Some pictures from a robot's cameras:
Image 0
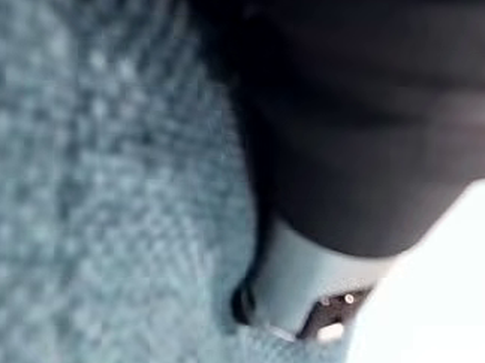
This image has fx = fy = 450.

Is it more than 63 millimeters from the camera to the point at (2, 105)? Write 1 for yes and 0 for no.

0

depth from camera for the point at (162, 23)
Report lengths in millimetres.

The image puts the point at (162, 23) at a depth of 58 millimeters.

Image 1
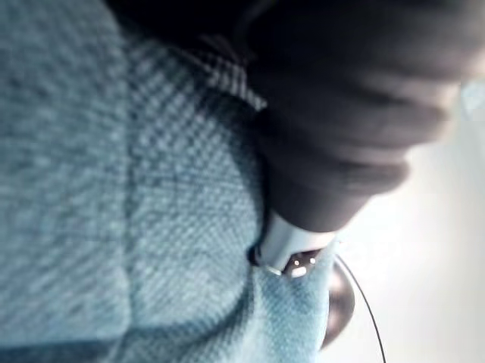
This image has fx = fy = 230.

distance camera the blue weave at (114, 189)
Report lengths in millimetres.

By my estimate, the blue weave at (114, 189) is 48 millimeters from the camera.

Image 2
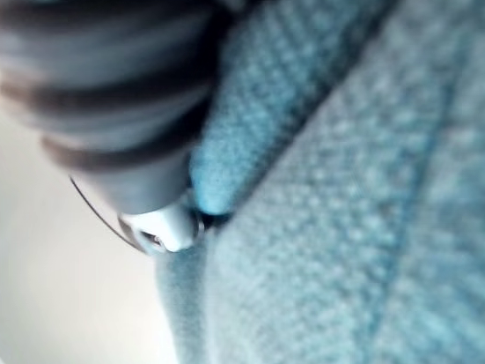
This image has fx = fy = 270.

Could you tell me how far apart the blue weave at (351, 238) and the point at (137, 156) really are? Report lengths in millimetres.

The blue weave at (351, 238) and the point at (137, 156) sit about 55 millimeters from each other.

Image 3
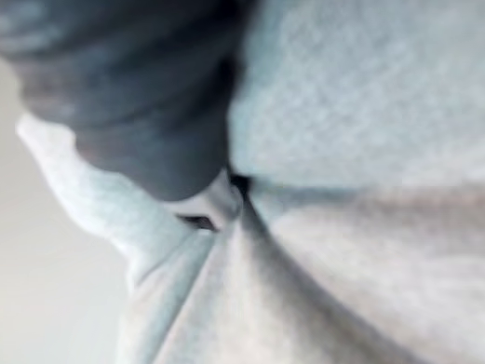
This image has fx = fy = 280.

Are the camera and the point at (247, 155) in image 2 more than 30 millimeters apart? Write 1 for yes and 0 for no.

1

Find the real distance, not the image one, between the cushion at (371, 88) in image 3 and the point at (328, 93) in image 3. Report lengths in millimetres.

Taking depth into account, the cushion at (371, 88) in image 3 and the point at (328, 93) in image 3 are 9 millimeters apart.

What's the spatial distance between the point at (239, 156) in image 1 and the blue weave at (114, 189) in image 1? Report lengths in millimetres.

The Euclidean distance from the point at (239, 156) in image 1 to the blue weave at (114, 189) in image 1 measures 36 millimeters.

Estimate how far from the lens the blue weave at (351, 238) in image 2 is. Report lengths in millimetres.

The blue weave at (351, 238) in image 2 appears at a camera distance of 52 millimeters.

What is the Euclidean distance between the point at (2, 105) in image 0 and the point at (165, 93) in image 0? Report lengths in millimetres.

Measured in 3D, the distance from the point at (2, 105) in image 0 to the point at (165, 93) in image 0 is 22 millimeters.

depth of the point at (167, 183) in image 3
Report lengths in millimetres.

The z-distance from the camera to the point at (167, 183) in image 3 is 80 millimeters.

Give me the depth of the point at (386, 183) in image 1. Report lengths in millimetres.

Measured from the camera, the point at (386, 183) in image 1 is 62 millimeters away.

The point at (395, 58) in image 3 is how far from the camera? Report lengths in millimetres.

Relative to the camera, the point at (395, 58) in image 3 sits at a depth of 67 millimeters.

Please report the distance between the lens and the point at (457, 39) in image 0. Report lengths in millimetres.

By my estimate, the point at (457, 39) in image 0 is 49 millimeters from the camera.

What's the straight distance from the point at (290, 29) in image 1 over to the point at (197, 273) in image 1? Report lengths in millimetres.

Measured point to point, the point at (290, 29) in image 1 and the point at (197, 273) in image 1 are 63 millimeters apart.

